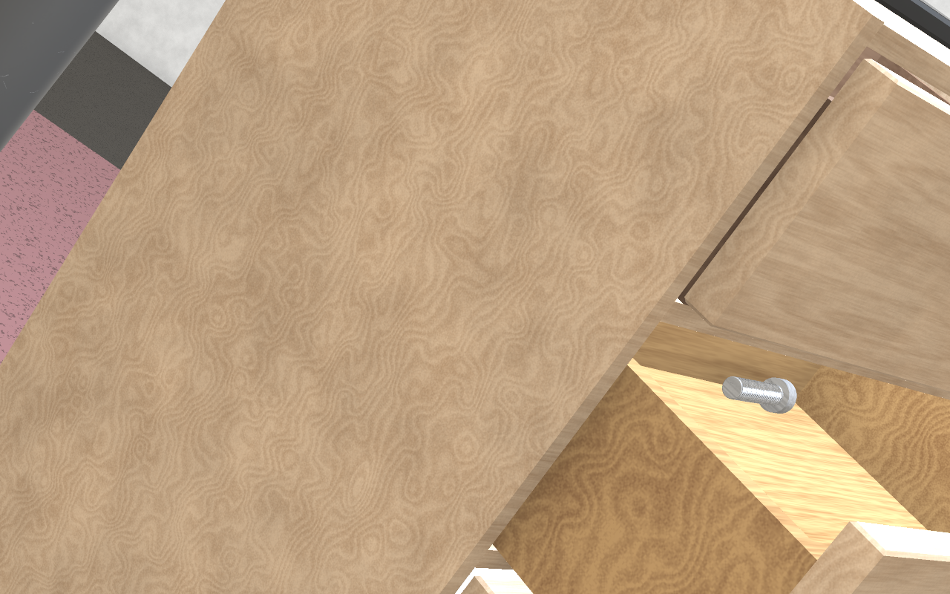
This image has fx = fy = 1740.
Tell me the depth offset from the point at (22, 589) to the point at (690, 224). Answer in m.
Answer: -0.144 metres.
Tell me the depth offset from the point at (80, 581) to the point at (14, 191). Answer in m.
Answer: 0.625 metres.
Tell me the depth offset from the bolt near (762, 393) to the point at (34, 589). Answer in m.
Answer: -0.160 metres.
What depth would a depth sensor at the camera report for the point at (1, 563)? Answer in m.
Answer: 0.602 metres.
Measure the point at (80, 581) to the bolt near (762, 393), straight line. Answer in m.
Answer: 0.313 metres.
